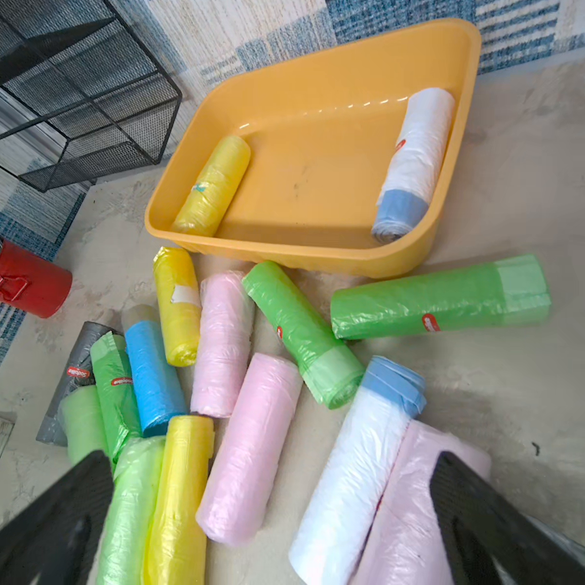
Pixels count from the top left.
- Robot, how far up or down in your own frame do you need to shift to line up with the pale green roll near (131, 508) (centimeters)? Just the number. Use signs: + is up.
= -20
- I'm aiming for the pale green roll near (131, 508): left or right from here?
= left
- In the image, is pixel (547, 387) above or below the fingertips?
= above
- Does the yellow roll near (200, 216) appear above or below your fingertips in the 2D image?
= above
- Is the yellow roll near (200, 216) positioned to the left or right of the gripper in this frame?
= left
